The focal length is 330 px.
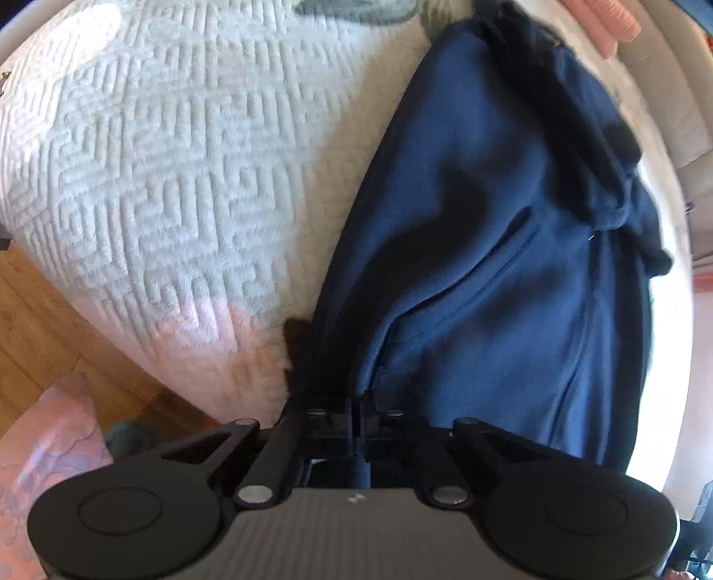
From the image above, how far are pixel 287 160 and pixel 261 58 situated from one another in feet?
0.241

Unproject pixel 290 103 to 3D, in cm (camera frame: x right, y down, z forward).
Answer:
(-3.5, -11.2, 14.8)

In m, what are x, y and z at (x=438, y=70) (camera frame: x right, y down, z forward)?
(0.056, -0.168, 0.177)

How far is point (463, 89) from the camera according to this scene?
186 mm

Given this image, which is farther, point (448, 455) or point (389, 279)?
point (389, 279)

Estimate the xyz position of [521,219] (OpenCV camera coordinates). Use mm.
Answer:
(112, -65, 200)

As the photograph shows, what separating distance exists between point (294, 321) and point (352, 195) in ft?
0.226

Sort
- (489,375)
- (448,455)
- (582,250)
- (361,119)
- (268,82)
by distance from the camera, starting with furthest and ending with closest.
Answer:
(582,250), (489,375), (361,119), (268,82), (448,455)

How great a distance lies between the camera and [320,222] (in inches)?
6.01

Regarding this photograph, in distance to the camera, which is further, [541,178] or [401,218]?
[541,178]

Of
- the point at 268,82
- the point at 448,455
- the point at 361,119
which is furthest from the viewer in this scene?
the point at 361,119

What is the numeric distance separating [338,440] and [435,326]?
0.096 m

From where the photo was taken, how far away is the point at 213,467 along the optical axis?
0.211 ft

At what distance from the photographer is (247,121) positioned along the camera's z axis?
13.7 centimetres

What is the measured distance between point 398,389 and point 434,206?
100 millimetres

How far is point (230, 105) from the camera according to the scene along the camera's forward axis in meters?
0.134

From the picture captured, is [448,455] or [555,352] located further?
[555,352]

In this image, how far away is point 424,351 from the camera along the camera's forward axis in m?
0.175

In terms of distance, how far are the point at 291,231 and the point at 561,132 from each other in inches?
10.39

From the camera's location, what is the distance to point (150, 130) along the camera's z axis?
0.117m

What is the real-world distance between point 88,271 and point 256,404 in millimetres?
104

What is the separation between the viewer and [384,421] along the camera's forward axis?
0.354 ft

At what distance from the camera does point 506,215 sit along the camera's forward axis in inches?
7.22
